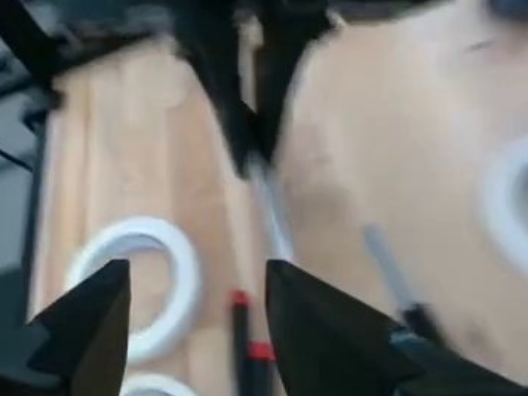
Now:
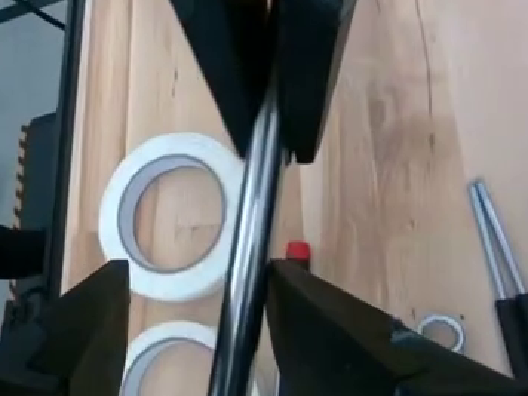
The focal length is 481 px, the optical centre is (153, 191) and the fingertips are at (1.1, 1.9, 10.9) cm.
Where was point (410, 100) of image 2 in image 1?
[310, 179]
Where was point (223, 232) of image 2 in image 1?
[175, 293]
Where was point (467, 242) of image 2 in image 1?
[367, 271]
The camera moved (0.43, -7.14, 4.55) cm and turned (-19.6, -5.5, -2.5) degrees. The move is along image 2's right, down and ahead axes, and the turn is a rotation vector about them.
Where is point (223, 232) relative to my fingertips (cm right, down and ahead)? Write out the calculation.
Match in image 1: (175, 293)
Lens distortion: small
Corrected for the turn = (175, 293) rotated by (19.6, 5.5, 2.5) degrees = (221, 129)
Parallax in y = 129 - 232 = -103 px
Pixels from centre = 129 - 191 = -62 px
Depth = (focal length * move down - pixels from centre * move ahead) / parallax = (481 * (-7.14) - (-62) * 4.55) / (-103) = (-3434.34 - (-282.1)) / (-103) = -3152.24 / (-103) = 30.6 cm
Right of the camera = (x - centre x) * depth / focal length = (223 - 153) * 30.6 / 481 = 4.5 cm
Down from the camera = (y - centre y) * depth / focal length = (232 - 191) * 30.6 / 481 = 2.6 cm
Offset = (right, down, depth) - fingertips = (4.5, 2.6, 30.6) - (1.1, 1.9, 10.9) = (3.4, 0.7, 19.7) cm
Between the fingers? no
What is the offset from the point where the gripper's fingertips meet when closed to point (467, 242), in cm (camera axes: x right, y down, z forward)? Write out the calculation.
Match in image 1: (367, 271)
Lens distortion: small
Corrected for the turn = (367, 271) rotated by (19.6, 5.5, 2.5) degrees = (425, 115)
Parallax in y = 115 - 242 = -127 px
Pixels from centre = 115 - 191 = -76 px
Depth = (focal length * move down - pixels from centre * move ahead) / parallax = (481 * (-7.14) - (-76) * 4.55) / (-127) = (-3434.34 - (-345.8)) / (-127) = -3088.54 / (-127) = 24.3 cm
Right of the camera: about 16.1 cm
Down from the camera: about 2.6 cm
Offset = (right, down, depth) - fingertips = (16.1, 2.6, 24.3) - (1.1, 1.9, 10.9) = (15.0, 0.7, 13.4) cm
Between the fingers? no
